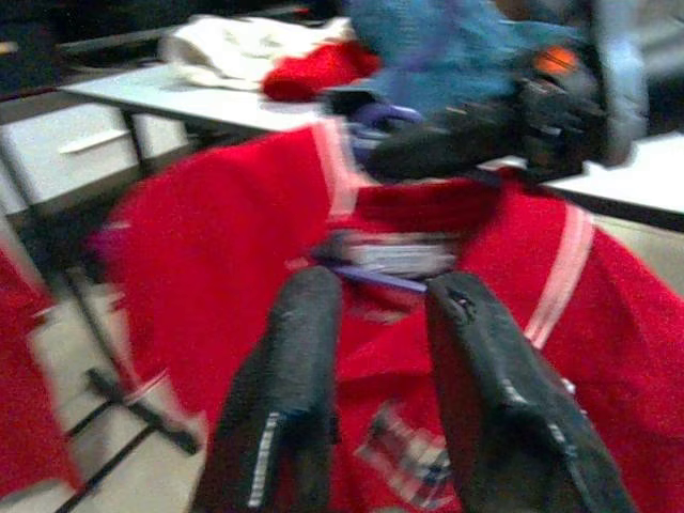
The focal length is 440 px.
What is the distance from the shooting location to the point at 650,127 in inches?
7.29

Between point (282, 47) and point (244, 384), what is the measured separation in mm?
781

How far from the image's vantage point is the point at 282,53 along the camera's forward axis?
0.730m

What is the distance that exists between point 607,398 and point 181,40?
2.525ft

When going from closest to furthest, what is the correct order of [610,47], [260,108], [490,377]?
[490,377], [610,47], [260,108]

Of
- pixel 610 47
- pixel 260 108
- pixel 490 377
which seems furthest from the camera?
pixel 260 108

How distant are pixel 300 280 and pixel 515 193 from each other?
0.152 metres

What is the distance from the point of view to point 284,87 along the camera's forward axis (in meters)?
0.617

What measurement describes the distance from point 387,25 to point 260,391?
57.8cm

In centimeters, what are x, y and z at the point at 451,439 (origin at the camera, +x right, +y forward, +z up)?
(1.8, 7.5, -3.2)

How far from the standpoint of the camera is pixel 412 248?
0.242 m

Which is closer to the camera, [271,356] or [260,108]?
[271,356]

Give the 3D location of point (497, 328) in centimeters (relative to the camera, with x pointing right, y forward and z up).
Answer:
(2.5, 7.0, -1.2)

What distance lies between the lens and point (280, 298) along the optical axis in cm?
8.0

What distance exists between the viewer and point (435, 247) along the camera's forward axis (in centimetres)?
23.9

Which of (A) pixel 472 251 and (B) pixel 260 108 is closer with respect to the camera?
(A) pixel 472 251

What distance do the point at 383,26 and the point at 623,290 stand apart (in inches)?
18.53

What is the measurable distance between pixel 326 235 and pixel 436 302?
175mm

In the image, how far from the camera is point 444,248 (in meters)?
0.238

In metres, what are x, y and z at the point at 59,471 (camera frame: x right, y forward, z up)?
(-0.608, 0.916, -0.458)

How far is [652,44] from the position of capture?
0.171 meters

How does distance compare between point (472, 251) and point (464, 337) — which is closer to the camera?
point (464, 337)

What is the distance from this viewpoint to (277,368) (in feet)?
0.209
